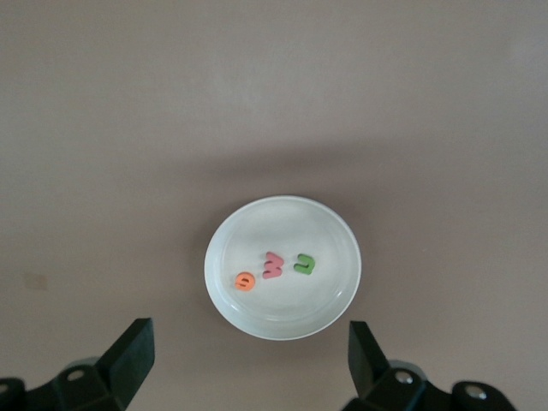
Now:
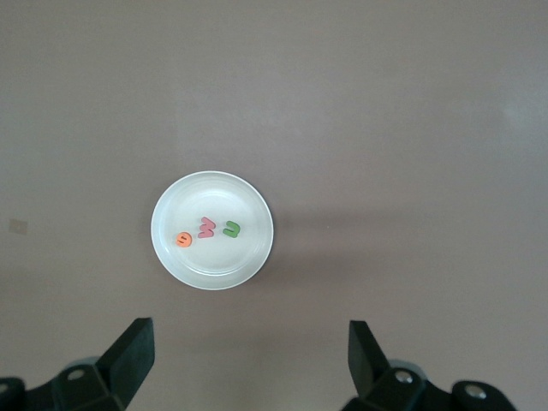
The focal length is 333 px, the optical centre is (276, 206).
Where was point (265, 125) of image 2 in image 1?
[341, 127]
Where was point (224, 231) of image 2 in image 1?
[295, 267]
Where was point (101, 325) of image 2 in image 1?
[152, 385]
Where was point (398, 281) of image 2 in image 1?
[513, 308]
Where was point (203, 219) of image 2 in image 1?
[268, 255]
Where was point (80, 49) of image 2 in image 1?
[82, 43]
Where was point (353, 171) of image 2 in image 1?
[458, 178]
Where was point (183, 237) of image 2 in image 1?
[245, 279]
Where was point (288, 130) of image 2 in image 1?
[373, 131]
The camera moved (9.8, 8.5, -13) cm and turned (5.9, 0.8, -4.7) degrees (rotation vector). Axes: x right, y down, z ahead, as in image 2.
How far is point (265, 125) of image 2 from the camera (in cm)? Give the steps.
In image 1: (341, 127)
Lens distortion: small
With the camera's turn undone = (341, 127) rotated by (-5.9, -0.8, 4.7) degrees = (340, 168)
Disparity in x = 340 - 265 = 75 px
Pixels from centre = 340 - 276 = 64 px
Depth = (focal length × move right - pixels from centre × move ahead) / disparity = (333 × 9.8 - 64 × (-13)) / 75 = (3263.4 - (-832)) / 75 = 4095.4 / 75 = 54.6 cm
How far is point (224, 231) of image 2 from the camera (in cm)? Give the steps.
In image 1: (295, 267)
Lens distortion: small
With the camera's turn undone = (295, 267) rotated by (-5.9, -0.8, 4.7) degrees = (284, 304)
Disparity in y = 304 - 231 = 73 px
Pixels from centre = 304 - 206 = 98 px
Depth = (focal length × move down - pixels from centre × move ahead) / disparity = (333 × 8.5 - 98 × (-13)) / 73 = (2830.5 - (-1274)) / 73 = 4104.5 / 73 = 56.2 cm
